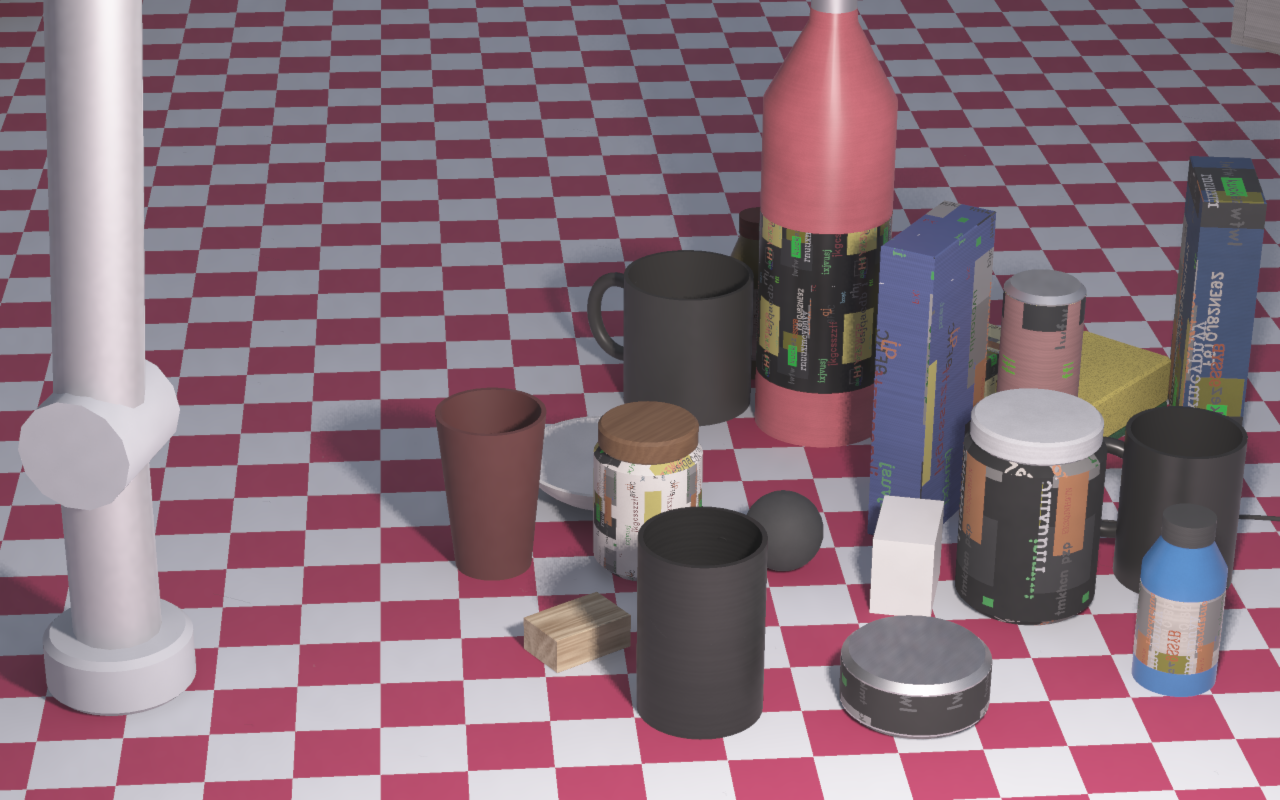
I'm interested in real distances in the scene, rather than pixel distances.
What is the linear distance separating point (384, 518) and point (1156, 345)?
607 mm

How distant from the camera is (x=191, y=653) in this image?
1562mm

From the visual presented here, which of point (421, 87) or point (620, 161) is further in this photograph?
point (421, 87)

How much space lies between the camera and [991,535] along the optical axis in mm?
1616

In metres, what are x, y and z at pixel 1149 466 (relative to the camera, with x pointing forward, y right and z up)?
(1.636, 0.304, -0.040)

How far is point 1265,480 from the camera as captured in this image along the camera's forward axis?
5.943 feet

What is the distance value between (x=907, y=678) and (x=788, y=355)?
1.206 feet

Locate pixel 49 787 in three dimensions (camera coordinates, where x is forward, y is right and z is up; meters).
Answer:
(1.476, -0.318, -0.209)

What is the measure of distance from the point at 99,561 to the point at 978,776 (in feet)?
1.630

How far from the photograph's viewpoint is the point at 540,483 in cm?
174.5

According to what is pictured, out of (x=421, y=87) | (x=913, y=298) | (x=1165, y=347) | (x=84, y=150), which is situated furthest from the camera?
(x=421, y=87)

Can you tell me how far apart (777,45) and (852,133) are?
2.921 ft

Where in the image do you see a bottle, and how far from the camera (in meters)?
(823, 232), 1.784 meters

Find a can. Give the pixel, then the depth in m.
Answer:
(915, 677), 1.516 m

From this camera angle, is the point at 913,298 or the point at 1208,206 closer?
the point at 913,298

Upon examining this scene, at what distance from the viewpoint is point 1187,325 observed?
1833 millimetres

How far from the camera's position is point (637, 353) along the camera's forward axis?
6.146ft

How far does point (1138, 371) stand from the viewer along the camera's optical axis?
1871mm

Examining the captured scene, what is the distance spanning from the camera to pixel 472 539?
167.1 centimetres
